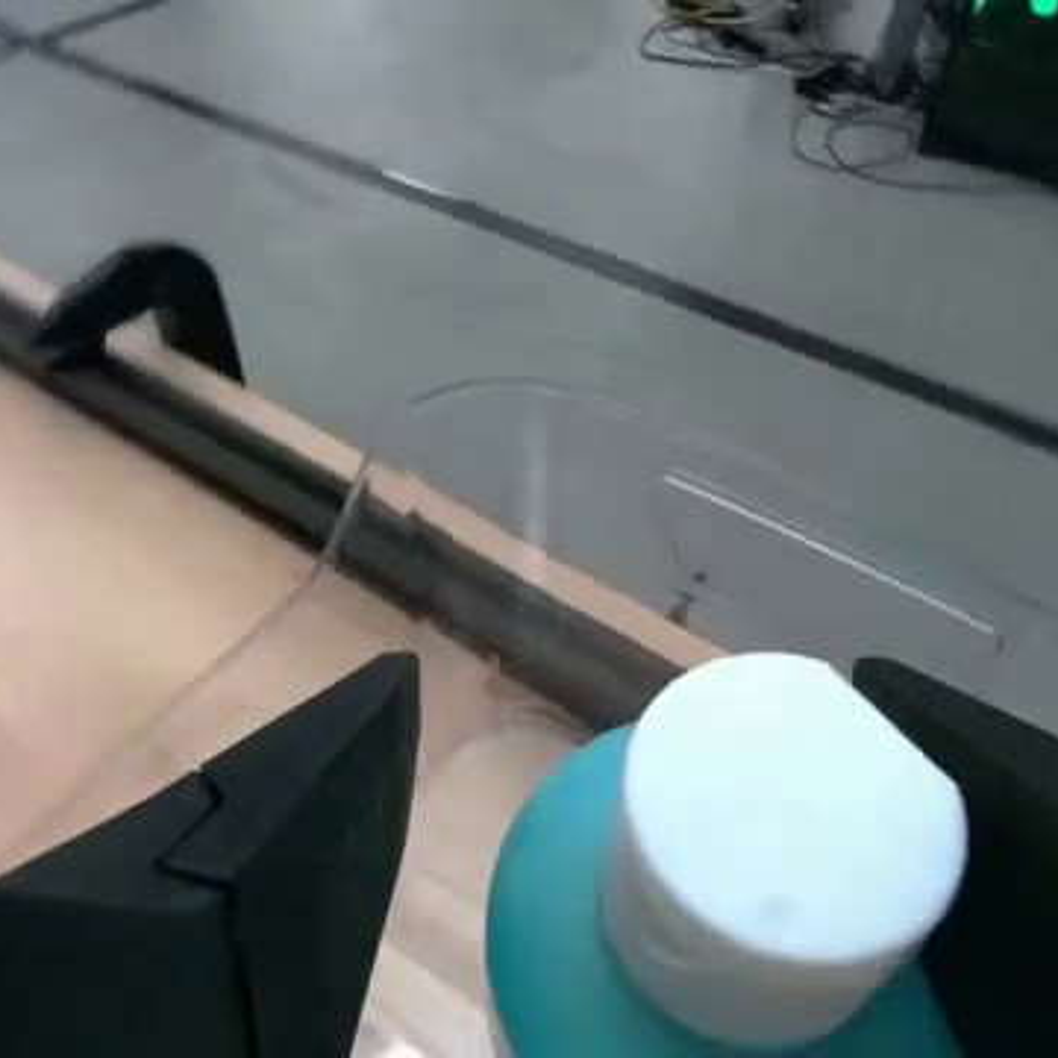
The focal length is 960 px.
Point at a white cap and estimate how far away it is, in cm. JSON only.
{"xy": [786, 868], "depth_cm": 6.9}
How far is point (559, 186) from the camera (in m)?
2.105
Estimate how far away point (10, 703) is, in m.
0.255
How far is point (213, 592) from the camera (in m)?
0.282
